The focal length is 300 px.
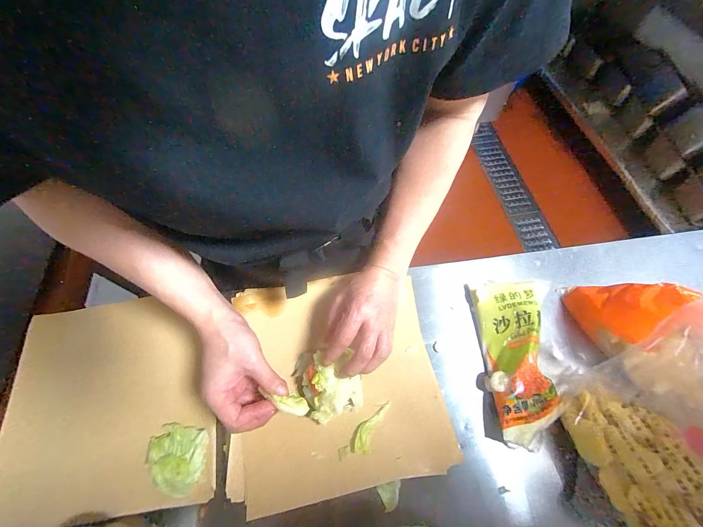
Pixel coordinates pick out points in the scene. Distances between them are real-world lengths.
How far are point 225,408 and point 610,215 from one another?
2.085m

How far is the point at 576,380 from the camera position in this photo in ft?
1.520

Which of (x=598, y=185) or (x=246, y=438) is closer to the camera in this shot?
(x=246, y=438)

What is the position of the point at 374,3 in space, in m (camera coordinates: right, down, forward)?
(0.014, -0.156, 0.180)

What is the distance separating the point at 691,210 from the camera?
3.967ft

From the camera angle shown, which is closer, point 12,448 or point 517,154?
point 12,448

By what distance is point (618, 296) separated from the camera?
0.476m

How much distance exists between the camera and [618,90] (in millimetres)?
1587

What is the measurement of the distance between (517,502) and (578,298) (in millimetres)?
440

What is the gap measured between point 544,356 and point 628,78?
74.67 inches

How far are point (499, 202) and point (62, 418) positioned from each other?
6.171ft

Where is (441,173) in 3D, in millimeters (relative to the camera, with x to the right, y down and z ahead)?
(119, -120, 396)

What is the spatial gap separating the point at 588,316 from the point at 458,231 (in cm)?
131.0

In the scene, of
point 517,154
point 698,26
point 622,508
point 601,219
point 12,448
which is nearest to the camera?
point 622,508

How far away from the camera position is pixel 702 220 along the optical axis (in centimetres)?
114.3

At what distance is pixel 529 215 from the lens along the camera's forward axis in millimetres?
1644

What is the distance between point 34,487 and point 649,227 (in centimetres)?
217.2

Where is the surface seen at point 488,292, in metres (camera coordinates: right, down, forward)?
(0.236, 0.050, 0.515)

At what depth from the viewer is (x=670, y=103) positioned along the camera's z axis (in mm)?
1369

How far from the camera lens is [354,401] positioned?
440 mm

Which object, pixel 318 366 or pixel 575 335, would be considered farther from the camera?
pixel 575 335

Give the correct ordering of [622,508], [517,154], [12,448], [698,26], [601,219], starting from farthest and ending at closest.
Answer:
[517,154] > [601,219] > [698,26] > [12,448] > [622,508]

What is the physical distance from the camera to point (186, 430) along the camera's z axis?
414mm
